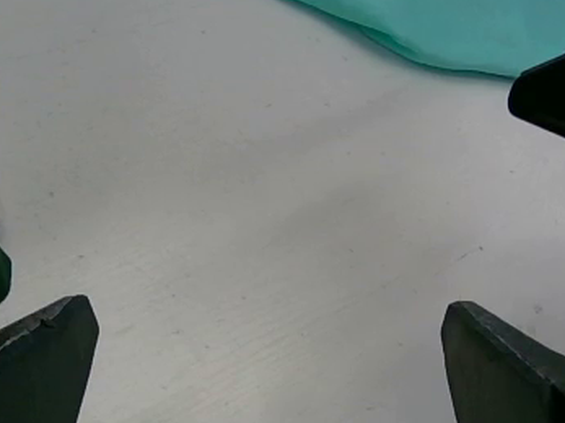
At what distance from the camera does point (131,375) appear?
0.289 m
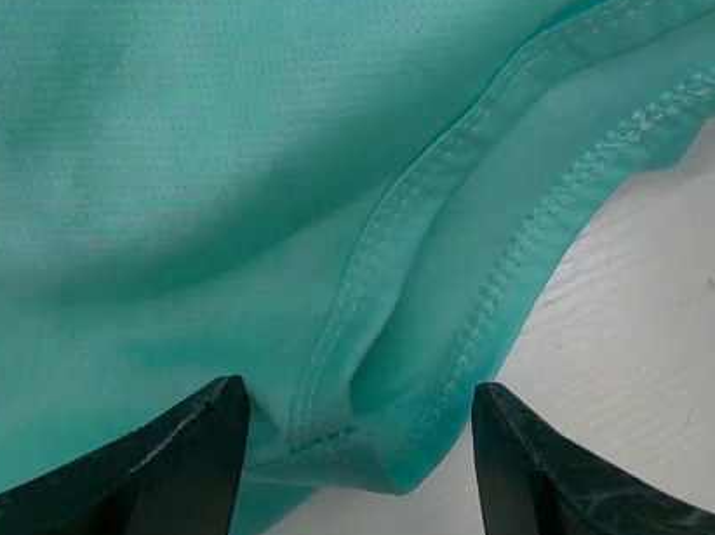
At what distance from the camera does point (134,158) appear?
0.135 m
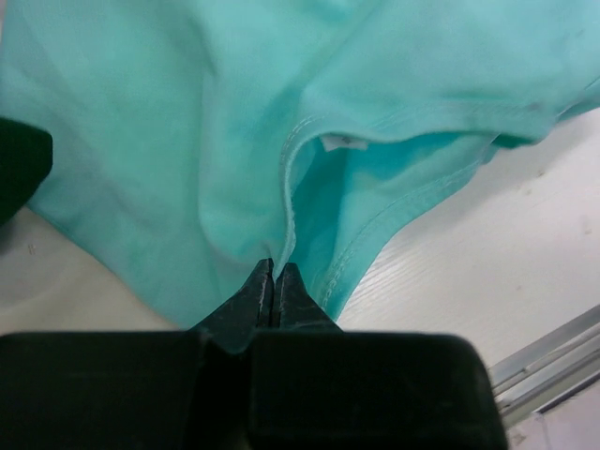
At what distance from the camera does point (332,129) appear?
0.160 m
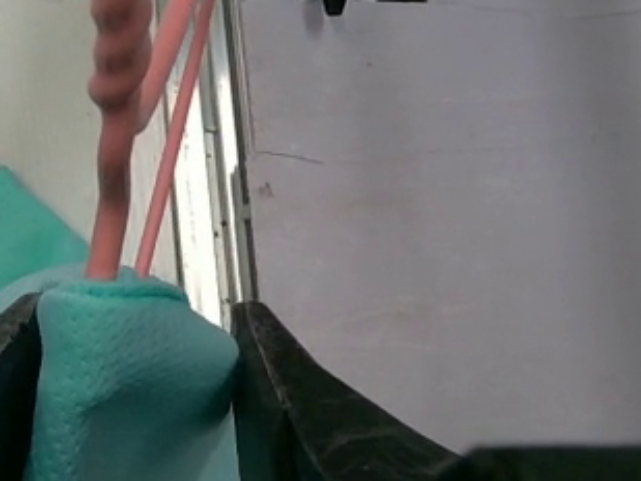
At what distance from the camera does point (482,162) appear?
0.515 m
